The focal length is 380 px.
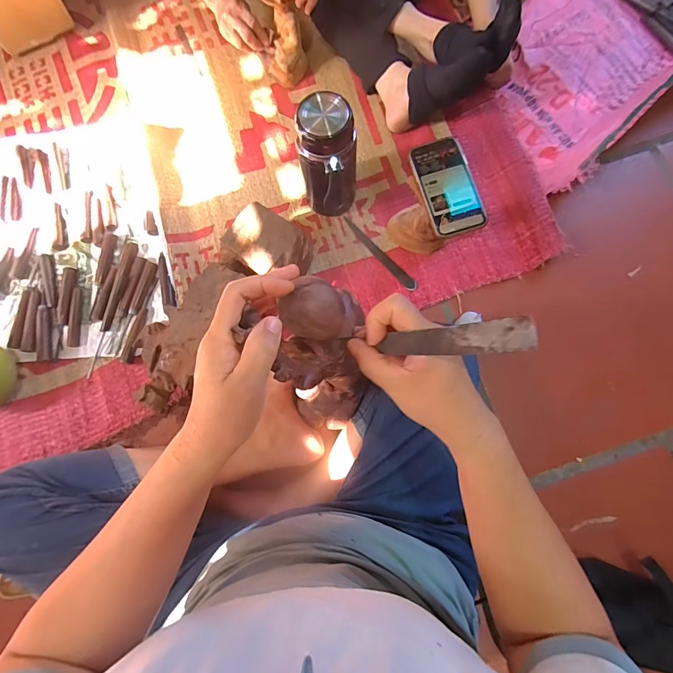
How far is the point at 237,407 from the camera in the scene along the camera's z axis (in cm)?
25.0

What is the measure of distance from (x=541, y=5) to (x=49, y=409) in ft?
4.138

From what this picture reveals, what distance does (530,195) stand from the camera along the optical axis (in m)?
0.715

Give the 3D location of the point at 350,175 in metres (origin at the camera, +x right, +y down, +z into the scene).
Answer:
(0.024, -0.283, 0.676)

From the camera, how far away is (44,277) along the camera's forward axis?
2.402 ft

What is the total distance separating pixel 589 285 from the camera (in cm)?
70.3

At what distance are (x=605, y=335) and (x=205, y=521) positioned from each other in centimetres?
74.8

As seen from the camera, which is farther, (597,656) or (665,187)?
(665,187)

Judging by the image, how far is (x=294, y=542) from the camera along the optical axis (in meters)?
0.392

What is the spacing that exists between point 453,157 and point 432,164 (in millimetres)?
33

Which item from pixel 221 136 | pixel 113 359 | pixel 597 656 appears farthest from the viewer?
pixel 221 136

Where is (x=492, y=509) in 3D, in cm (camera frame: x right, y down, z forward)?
(11.9, 13.2, 29.3)

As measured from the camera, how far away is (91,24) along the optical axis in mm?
844

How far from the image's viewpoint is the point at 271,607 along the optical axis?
0.253 metres

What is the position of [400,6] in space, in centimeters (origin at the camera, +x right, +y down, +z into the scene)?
(11.8, -61.2, 71.2)

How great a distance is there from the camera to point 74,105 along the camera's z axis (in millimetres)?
813

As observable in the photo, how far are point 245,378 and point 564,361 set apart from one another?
0.642 meters

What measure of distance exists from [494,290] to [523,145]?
0.298 meters

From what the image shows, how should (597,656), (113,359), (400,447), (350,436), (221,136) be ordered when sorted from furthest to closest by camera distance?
1. (221,136)
2. (113,359)
3. (350,436)
4. (400,447)
5. (597,656)

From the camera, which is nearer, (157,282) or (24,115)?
(157,282)

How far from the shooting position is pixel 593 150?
689 millimetres

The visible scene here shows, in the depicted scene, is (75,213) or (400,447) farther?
(75,213)

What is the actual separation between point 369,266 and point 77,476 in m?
0.553
